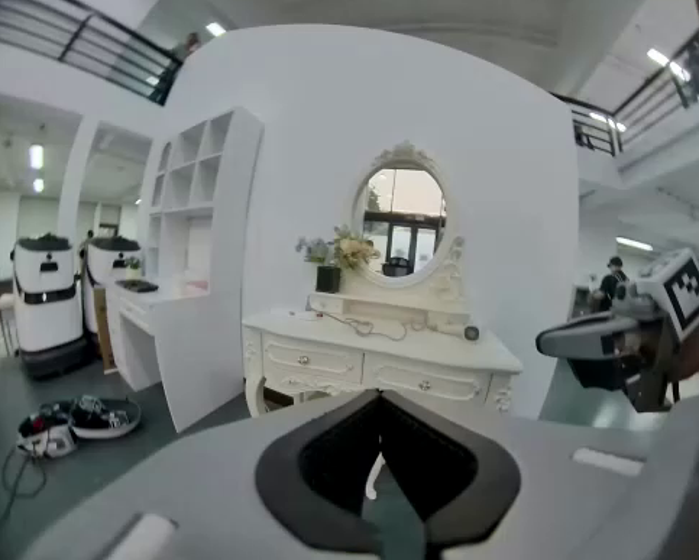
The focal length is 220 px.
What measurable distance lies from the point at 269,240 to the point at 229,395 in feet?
3.78

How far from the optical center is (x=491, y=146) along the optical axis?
2.777ft

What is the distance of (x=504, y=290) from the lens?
0.87 meters

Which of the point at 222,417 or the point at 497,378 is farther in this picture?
the point at 222,417

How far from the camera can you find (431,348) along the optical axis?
67.4cm

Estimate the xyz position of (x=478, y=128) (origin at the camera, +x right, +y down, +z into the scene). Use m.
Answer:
(0.624, -0.785, 0.859)

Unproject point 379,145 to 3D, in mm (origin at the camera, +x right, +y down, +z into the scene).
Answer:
(144, -715, 1047)

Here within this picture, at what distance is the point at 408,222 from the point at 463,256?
325mm

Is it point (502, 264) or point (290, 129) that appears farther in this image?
point (290, 129)

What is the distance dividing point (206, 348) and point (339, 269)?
0.98 metres

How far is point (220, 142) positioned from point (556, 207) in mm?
2005

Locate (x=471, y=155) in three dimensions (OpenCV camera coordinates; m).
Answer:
(0.577, -0.623, 0.886)

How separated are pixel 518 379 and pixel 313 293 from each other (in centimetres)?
114.2

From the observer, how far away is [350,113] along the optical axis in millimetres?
1101

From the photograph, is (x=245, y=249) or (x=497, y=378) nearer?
(x=497, y=378)

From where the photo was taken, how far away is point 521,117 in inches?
30.28

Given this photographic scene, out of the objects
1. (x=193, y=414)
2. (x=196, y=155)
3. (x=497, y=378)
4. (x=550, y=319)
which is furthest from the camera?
(x=196, y=155)

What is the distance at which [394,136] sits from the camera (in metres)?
1.02

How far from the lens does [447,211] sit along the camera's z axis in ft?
3.11

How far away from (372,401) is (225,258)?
1.47m

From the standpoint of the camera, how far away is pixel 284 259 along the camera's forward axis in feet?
4.31

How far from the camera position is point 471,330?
0.72m

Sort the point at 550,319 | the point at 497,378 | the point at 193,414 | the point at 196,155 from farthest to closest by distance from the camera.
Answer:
the point at 196,155, the point at 193,414, the point at 550,319, the point at 497,378
